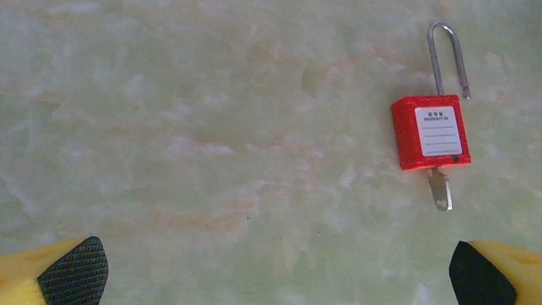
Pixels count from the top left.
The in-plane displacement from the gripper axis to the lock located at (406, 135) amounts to 79 millimetres right and 44 millimetres down.
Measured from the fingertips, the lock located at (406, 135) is 155 millimetres away.
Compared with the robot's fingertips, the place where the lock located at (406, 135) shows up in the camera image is higher.
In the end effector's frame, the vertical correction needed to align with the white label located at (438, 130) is 40 millimetres down.
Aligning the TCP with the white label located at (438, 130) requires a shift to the right.
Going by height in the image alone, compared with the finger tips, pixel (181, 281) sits lower.
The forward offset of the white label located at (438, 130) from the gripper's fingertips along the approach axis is 125 millimetres.
